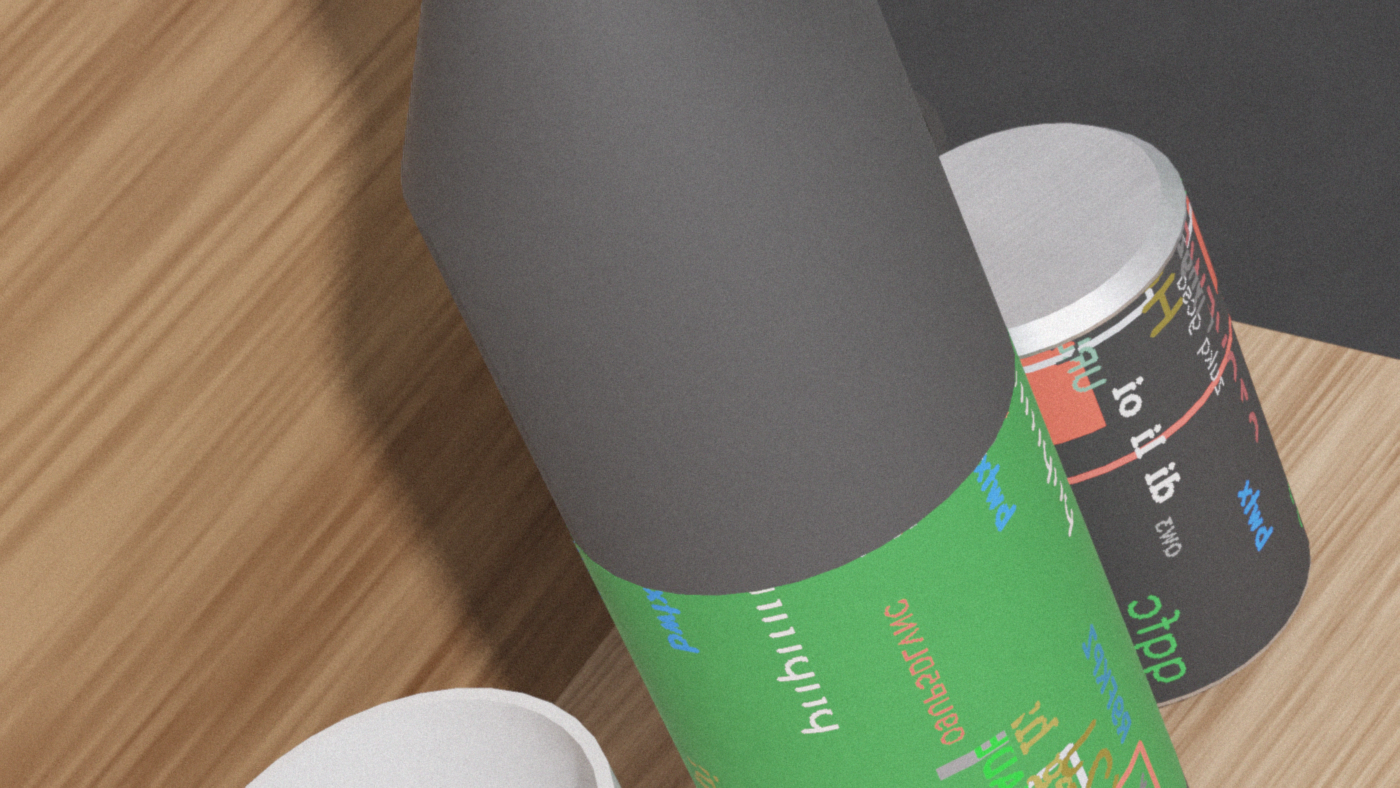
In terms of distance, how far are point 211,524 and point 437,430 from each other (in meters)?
0.07

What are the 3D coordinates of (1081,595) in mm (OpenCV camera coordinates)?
(70, 37, 792)

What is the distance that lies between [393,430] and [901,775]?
195 mm

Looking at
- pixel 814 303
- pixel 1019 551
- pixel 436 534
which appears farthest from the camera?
pixel 436 534

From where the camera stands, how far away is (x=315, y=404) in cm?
91.3

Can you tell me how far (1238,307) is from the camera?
247.7 cm

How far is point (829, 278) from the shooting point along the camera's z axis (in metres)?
0.72

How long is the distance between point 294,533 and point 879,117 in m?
0.24

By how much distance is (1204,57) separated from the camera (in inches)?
105.09

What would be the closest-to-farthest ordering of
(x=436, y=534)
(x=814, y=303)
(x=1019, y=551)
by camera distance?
(x=814, y=303) < (x=1019, y=551) < (x=436, y=534)

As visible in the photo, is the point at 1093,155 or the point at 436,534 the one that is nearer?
the point at 1093,155

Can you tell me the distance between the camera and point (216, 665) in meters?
0.90

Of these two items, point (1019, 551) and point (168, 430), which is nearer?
point (1019, 551)

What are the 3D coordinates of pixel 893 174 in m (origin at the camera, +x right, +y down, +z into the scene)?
(0.033, -0.037, 0.725)

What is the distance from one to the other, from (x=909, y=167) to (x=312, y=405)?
22.1cm

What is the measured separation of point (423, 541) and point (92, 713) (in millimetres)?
100

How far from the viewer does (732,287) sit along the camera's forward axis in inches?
27.97

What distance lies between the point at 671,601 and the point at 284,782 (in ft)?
0.42

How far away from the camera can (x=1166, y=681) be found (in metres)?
0.91

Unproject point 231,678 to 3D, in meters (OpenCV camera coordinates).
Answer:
(-0.099, 0.060, 0.906)

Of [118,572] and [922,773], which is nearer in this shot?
[922,773]

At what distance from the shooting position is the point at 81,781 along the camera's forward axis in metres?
0.88

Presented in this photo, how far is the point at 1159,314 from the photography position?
0.86 metres
